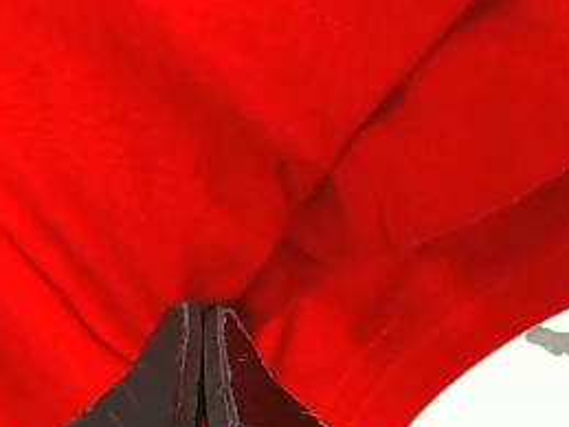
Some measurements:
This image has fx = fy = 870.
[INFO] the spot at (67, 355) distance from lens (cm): 21
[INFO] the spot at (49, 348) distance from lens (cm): 21
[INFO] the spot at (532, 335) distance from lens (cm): 21
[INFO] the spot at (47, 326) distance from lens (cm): 21
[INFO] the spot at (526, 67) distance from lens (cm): 15
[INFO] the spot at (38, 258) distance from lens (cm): 20
